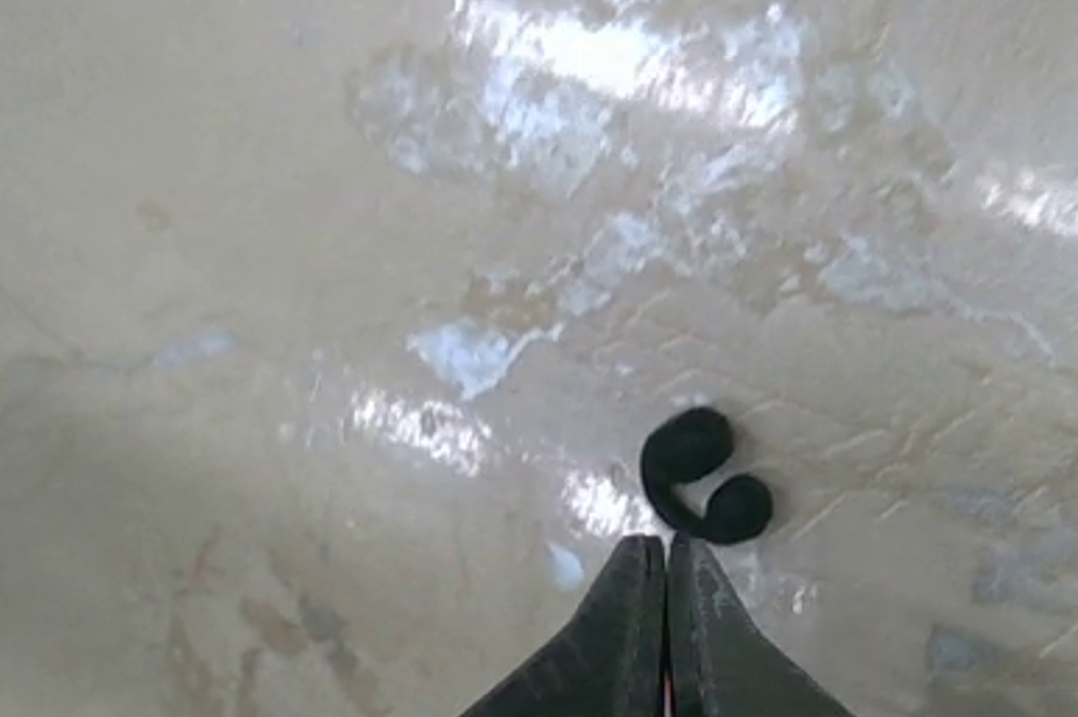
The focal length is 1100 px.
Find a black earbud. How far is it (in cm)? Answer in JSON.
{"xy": [691, 447], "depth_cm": 20.9}
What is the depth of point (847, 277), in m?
0.202
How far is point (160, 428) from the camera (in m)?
0.251
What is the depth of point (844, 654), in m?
0.205
